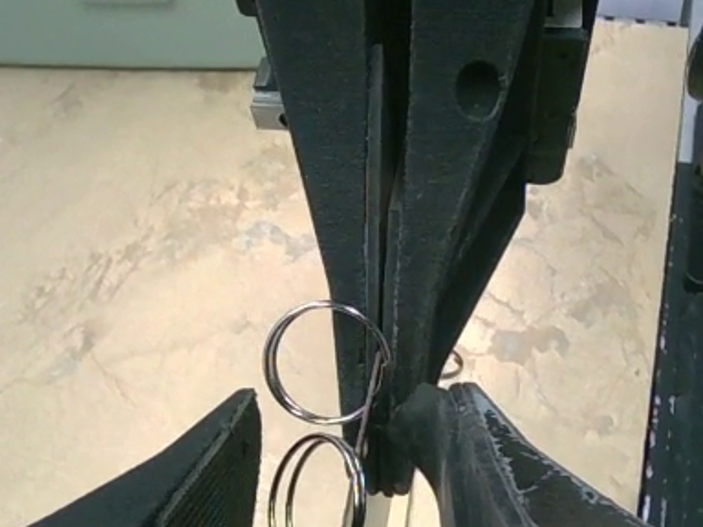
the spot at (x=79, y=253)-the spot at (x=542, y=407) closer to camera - the spot at (x=542, y=407)
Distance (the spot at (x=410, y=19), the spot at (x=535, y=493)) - 0.079 meters
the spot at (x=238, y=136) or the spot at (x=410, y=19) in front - the spot at (x=410, y=19)
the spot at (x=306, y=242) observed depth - 0.563 meters
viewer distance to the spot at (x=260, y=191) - 0.609 meters
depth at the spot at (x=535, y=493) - 0.093 meters
